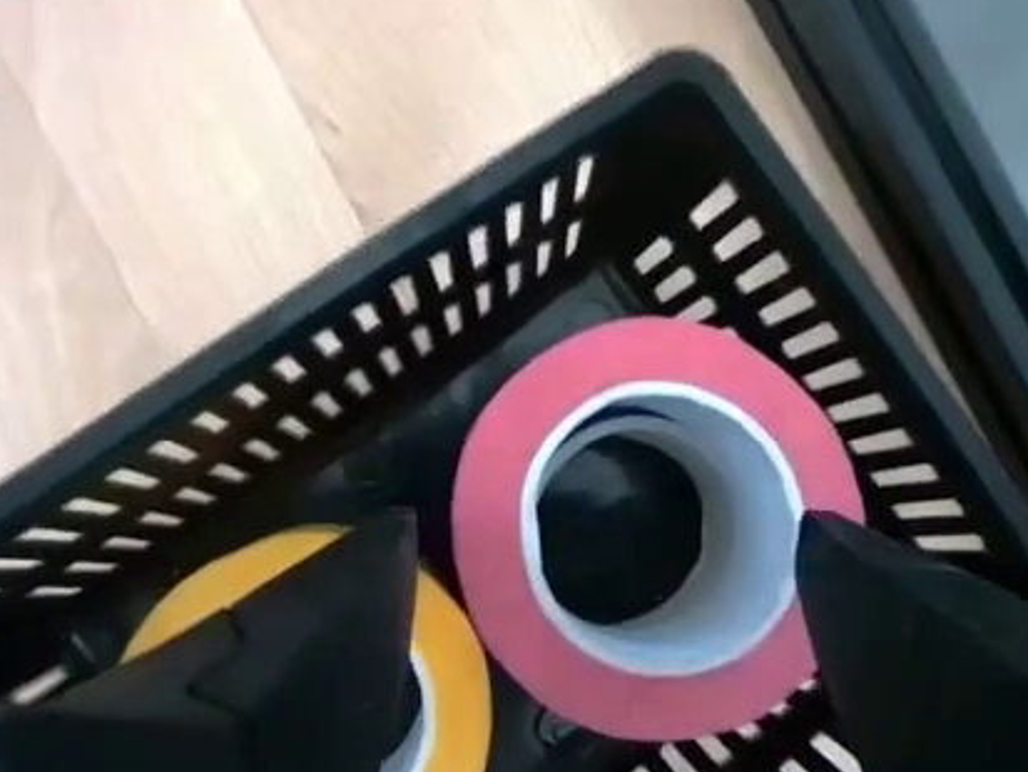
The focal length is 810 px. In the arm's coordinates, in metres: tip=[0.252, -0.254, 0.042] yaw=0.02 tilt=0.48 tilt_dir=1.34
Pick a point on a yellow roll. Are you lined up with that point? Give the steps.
Yellow roll: at (456, 686)
Going straight down, the gripper lands at: (559, 529)
Offset right in the picture ≈ -0.020 m
Offset up in the picture ≈ -0.023 m
Picture right, in the arm's axes = (cos(yaw), sin(yaw)) = (cos(0.02), sin(0.02)) = (1.000, 0.020)
Picture up, in the arm's axes = (-sin(yaw), cos(yaw)) = (-0.020, 1.000)
Move = offset right · picture right + offset up · picture up = -0.020 · (1.000, 0.020) + (-0.023) · (-0.020, 1.000) = (-0.020, -0.023) m
Target = tip + move = (0.252, -0.254) + (-0.020, -0.023) = (0.232, -0.277) m
Distance to move = √((-0.020)² + (-0.023)²) = 0.030 m
Lined up (within 0.02 m)? 0.030 ≥ 0.02, so no
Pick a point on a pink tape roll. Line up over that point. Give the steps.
Pink tape roll: at (491, 574)
Going straight down, the gripper lands at: (559, 529)
Offset right in the picture ≈ -0.016 m
Offset up in the picture ≈ -0.004 m
Picture right, in the arm's axes = (cos(yaw), sin(yaw)) = (cos(0.02), sin(0.02)) = (1.000, 0.020)
Picture up, in the arm's axes = (-sin(yaw), cos(yaw)) = (-0.020, 1.000)
Move = offset right · picture right + offset up · picture up = -0.016 · (1.000, 0.020) + (-0.004) · (-0.020, 1.000) = (-0.016, -0.004) m
Target = tip + move = (0.252, -0.254) + (-0.016, -0.004) = (0.236, -0.258) m
Distance to move = √((-0.016)² + (-0.004)²) = 0.016 m
Lined up before the move (within 0.02 m)? 0.016 < 0.02, so yes
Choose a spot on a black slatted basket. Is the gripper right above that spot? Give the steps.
Black slatted basket: at (267, 501)
Going straight down, the gripper lands at: (559, 529)
Offset right in the picture ≈ -0.056 m
Offset up in the picture ≈ 0.005 m
Picture right, in the arm's axes = (cos(yaw), sin(yaw)) = (cos(0.02), sin(0.02)) = (1.000, 0.020)
Picture up, in the arm's axes = (-sin(yaw), cos(yaw)) = (-0.020, 1.000)
Move = offset right · picture right + offset up · picture up = -0.056 · (1.000, 0.020) + 0.005 · (-0.020, 1.000) = (-0.056, 0.004) m
Target = tip + move = (0.252, -0.254) + (-0.056, 0.004) = (0.196, -0.250) m
Distance to move = √((-0.056)² + 0.004²) = 0.056 m
Lined up (within 0.02 m)? 0.056 ≥ 0.02, so no
